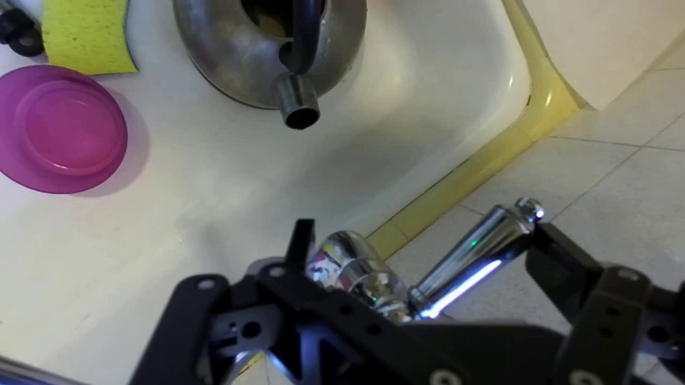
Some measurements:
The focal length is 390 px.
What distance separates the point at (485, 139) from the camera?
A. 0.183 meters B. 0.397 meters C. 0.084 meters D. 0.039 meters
B
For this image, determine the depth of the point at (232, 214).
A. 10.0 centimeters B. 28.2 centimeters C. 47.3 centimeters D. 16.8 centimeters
C
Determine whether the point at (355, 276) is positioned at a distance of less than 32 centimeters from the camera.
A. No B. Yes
B
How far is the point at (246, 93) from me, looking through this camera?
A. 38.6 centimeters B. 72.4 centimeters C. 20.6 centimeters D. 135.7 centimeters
A
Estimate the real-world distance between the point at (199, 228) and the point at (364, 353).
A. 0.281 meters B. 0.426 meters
B
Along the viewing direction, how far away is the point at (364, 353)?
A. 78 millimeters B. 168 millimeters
A
